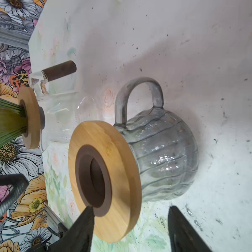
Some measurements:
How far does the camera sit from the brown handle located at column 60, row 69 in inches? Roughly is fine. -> approximately 11 inches
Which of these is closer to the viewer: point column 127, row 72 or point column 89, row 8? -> point column 127, row 72
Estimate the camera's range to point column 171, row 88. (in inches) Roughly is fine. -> approximately 7 inches
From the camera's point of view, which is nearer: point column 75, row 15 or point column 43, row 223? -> point column 75, row 15
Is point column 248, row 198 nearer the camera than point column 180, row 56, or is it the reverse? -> point column 248, row 198
